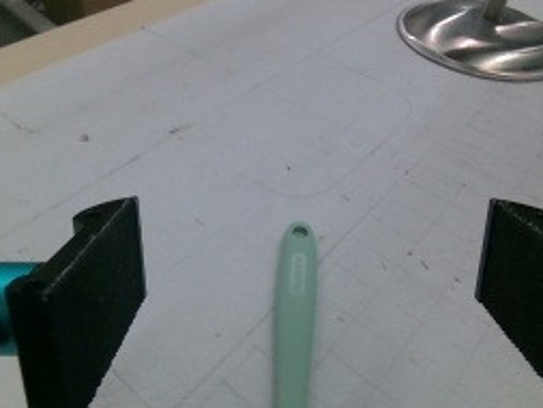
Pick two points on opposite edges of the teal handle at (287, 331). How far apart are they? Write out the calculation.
Real size ≈ 1.6 cm
Edge pixels: (275, 331), (312, 333)
Size in the image = √((312 − 275)² + (333 − 331)²) = 37 px
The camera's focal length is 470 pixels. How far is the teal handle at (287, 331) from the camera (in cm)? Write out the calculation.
Depth = focal length × real size ÷ size in the image = 470 × 1.6 ÷ 37 = 20.3 cm
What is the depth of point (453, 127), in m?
0.314
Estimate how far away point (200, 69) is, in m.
0.353
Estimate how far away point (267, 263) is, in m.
0.230
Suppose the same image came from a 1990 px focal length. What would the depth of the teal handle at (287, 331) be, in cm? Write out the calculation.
Depth = focal length × real size ÷ size in the image = 1990 × 1.6 ÷ 37 = 86.1 cm
